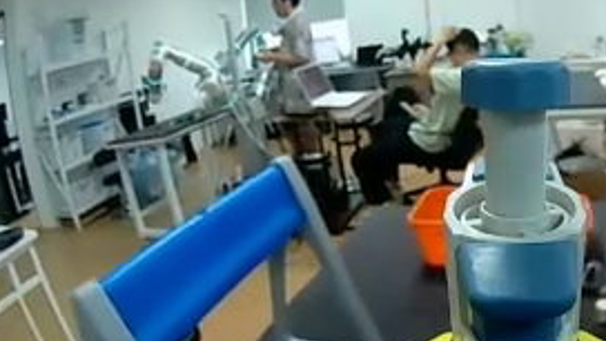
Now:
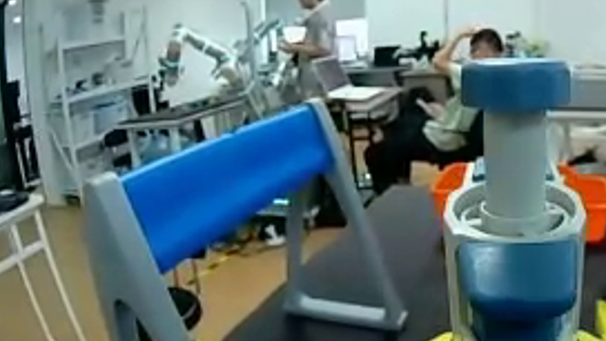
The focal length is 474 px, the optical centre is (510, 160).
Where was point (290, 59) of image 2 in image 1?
[271, 68]
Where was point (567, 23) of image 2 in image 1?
[548, 13]
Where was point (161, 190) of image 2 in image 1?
[142, 283]
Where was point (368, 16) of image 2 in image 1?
[348, 16]
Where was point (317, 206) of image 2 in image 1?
hidden
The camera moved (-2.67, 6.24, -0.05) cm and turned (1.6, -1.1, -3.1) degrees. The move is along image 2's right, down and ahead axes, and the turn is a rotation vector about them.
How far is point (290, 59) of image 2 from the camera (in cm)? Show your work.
Same point in image 1: (271, 68)
Lens distortion: too large to triangulate
Depth by eye ≈ 316.0 cm
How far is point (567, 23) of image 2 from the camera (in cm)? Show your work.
Same point in image 1: (548, 13)
Lens distortion: small
Corrected for the turn = (548, 13) rotated by (-1.6, 1.1, 3.1) degrees = (564, 30)
Shift in y = 30 − 23 = 7 px, too small to triangulate
Depth by eye ≈ 535.8 cm
